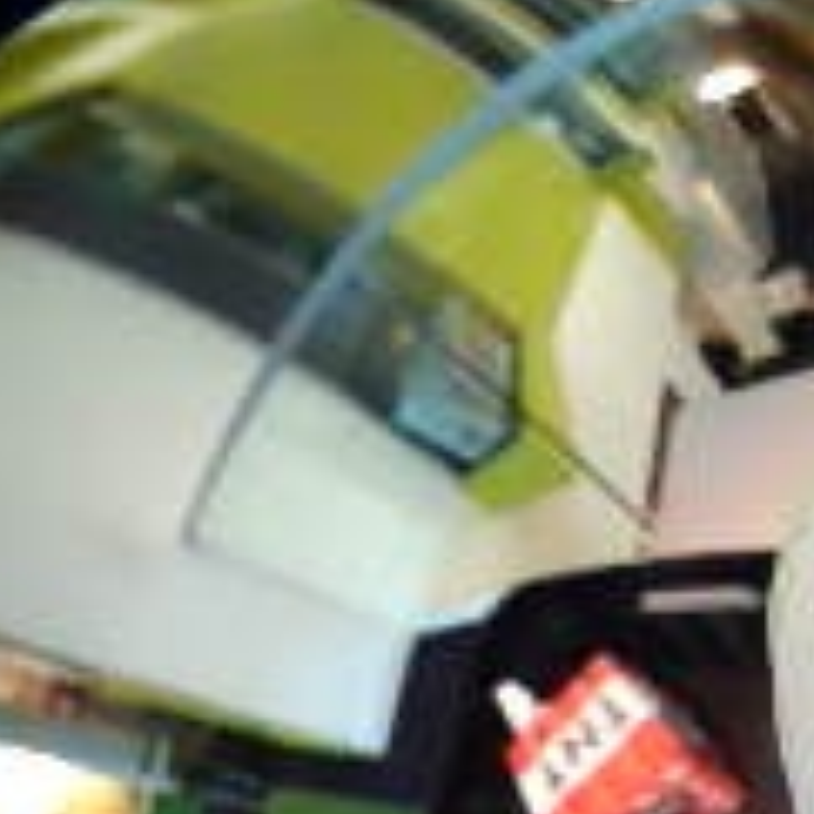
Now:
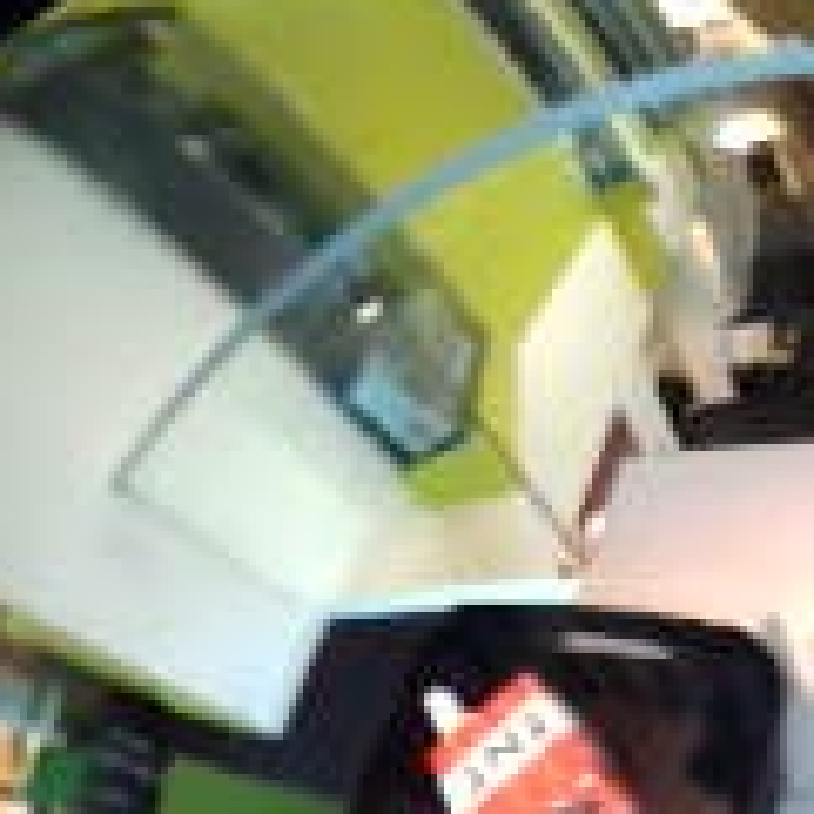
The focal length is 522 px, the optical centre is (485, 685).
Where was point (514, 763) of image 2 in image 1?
[594, 756]
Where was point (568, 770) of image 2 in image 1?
[654, 759]
